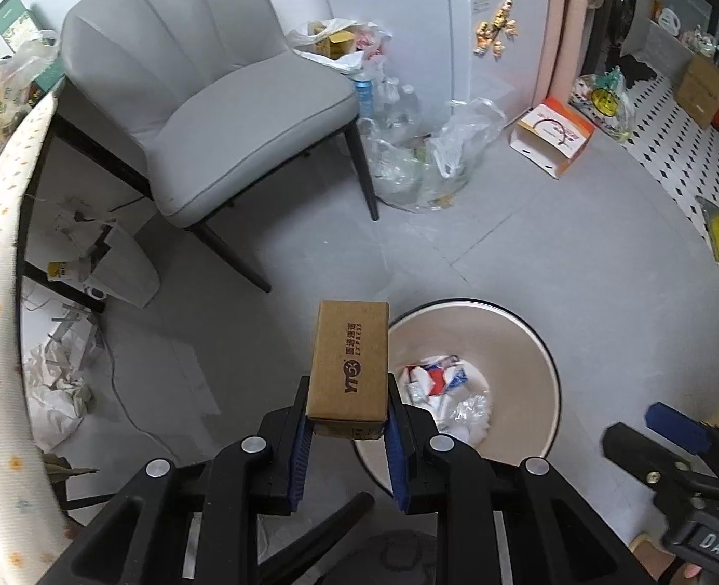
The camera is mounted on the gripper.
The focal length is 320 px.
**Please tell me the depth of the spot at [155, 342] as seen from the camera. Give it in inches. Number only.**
35.6

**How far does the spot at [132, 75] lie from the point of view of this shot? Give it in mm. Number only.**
465

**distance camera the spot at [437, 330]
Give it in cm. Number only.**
42.8

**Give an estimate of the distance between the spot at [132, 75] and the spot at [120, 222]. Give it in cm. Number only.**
61.4

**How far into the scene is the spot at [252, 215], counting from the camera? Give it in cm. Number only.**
98.0

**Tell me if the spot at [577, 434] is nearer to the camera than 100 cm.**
Yes

